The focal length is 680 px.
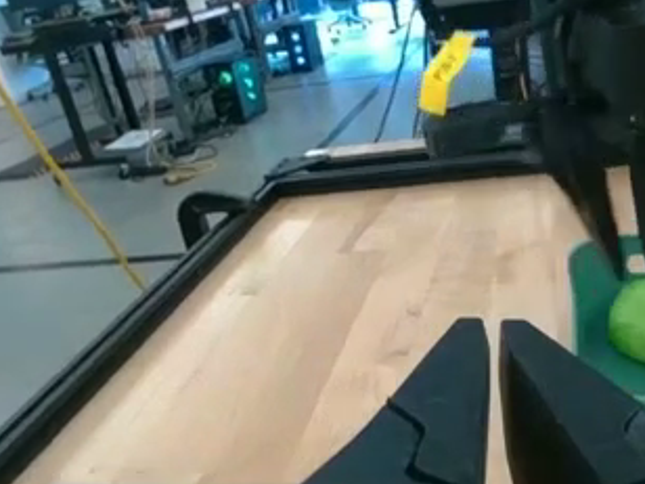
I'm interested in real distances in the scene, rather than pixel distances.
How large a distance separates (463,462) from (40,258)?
3.290 metres

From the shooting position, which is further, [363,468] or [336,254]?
[336,254]

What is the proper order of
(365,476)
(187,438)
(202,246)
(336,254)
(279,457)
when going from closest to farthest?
1. (365,476)
2. (279,457)
3. (187,438)
4. (336,254)
5. (202,246)

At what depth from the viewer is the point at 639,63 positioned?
0.237m

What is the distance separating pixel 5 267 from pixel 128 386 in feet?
9.600

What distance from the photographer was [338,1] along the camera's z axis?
477.5 cm

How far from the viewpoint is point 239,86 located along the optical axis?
14.557 ft

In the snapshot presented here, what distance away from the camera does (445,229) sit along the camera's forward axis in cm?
58.3

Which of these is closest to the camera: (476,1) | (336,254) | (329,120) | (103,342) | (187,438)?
(187,438)

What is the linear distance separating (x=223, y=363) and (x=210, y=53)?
409.9 centimetres

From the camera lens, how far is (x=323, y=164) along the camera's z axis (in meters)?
0.784

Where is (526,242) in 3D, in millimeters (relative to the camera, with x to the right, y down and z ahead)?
(164, 0, 526)

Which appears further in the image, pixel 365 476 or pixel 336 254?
pixel 336 254

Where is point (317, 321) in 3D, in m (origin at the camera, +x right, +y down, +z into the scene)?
(-0.002, 0.056, 0.491)

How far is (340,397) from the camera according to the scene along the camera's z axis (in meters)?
0.402

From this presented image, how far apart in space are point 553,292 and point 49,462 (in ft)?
1.068

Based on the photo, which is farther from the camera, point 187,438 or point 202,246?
point 202,246

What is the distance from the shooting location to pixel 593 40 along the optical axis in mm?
261

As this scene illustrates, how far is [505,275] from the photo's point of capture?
1.596 ft

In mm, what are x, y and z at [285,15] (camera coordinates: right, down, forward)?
(-239, -1589, 4847)

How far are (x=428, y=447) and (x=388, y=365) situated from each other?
0.359 m

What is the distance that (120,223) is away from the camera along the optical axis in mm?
3325

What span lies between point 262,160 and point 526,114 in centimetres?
328.9
